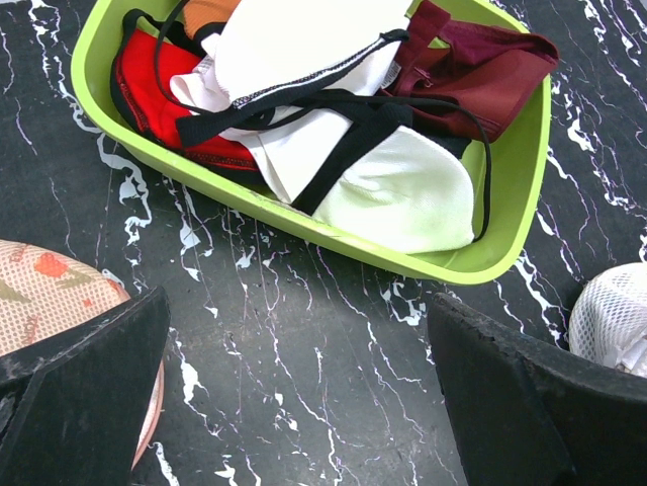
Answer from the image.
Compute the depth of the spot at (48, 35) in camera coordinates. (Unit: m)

About 0.363 m

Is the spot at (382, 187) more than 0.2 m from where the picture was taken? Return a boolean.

True

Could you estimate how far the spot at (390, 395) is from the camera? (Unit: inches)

About 13.9 in

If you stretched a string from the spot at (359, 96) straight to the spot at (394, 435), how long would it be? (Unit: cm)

About 25.8 cm

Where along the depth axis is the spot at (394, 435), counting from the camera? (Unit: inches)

About 13.6 in

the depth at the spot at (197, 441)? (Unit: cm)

About 30.3 cm

